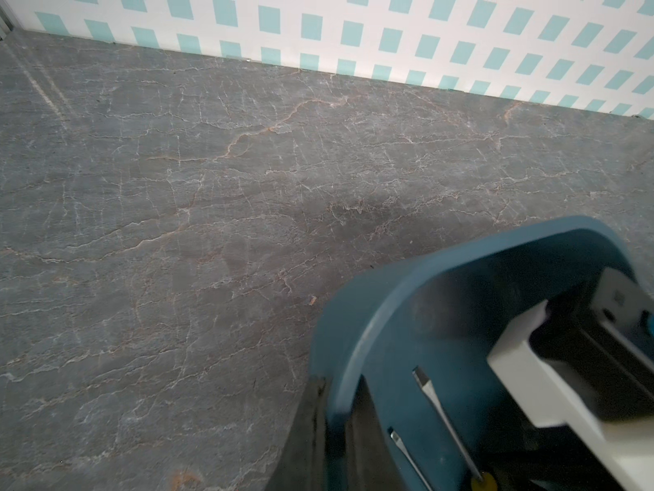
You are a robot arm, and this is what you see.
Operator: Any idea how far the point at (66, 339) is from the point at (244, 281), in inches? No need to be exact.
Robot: About 5 inches
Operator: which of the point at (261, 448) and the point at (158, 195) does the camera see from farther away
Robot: The point at (158, 195)
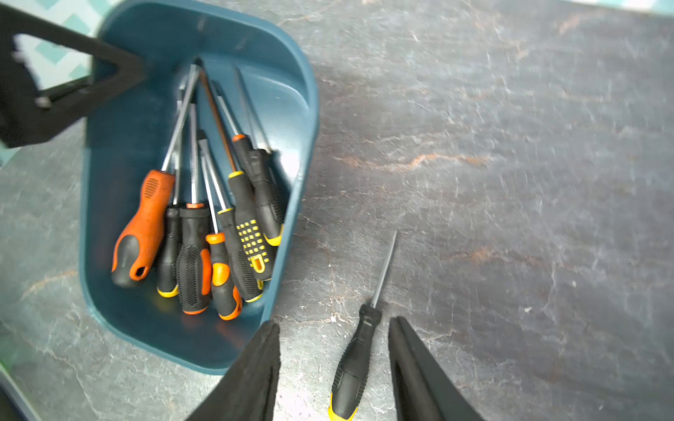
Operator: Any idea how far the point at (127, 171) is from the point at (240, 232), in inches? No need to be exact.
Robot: About 4 inches
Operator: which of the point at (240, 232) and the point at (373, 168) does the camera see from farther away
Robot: The point at (373, 168)
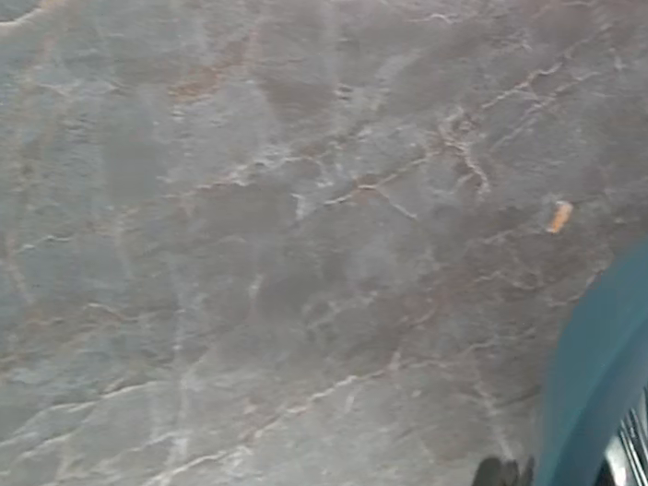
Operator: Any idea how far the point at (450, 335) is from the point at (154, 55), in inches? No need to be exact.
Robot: About 4 inches
